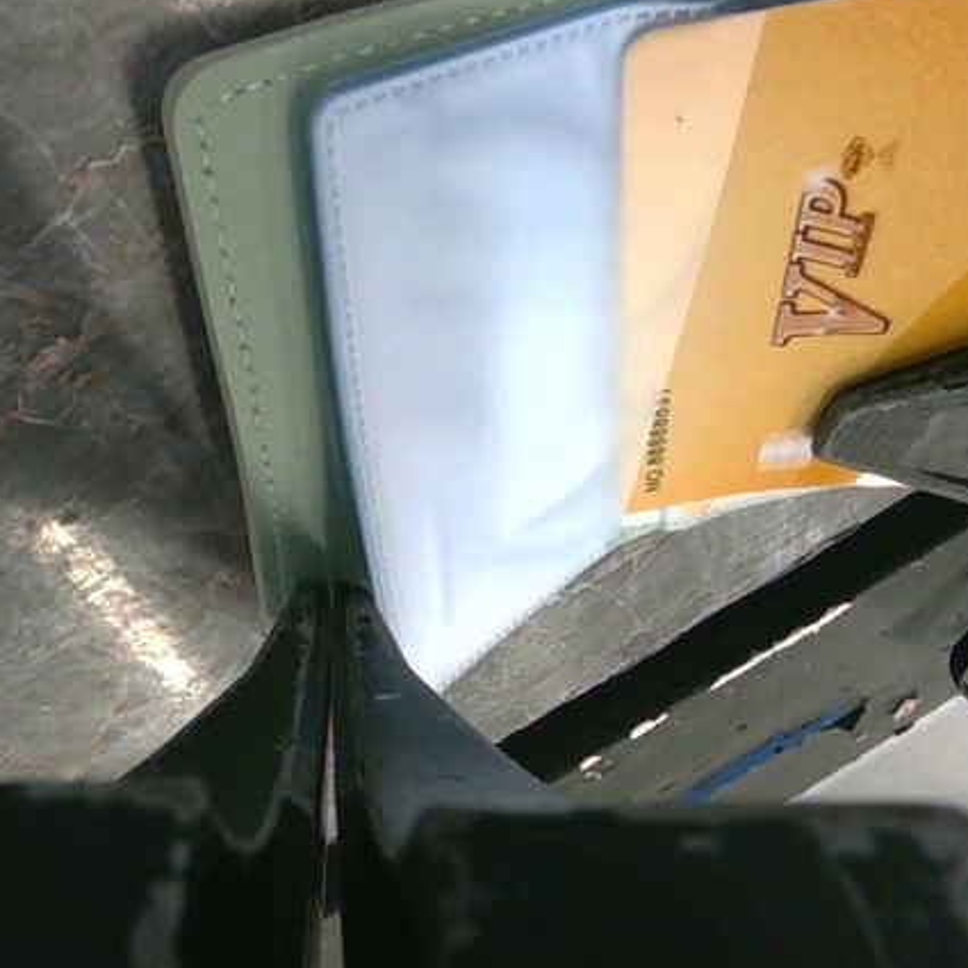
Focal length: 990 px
Right now, the orange credit card @ (862, 128) is 94 millimeters from the gripper tips.
